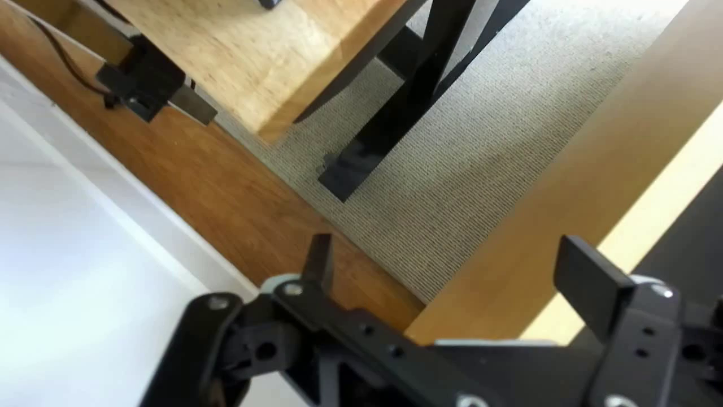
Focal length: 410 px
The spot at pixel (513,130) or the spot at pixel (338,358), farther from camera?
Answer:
The spot at pixel (513,130).
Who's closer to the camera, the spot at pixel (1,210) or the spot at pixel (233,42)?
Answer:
The spot at pixel (233,42).
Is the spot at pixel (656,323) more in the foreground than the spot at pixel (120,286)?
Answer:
Yes.
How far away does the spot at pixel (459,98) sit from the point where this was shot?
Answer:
90cm.
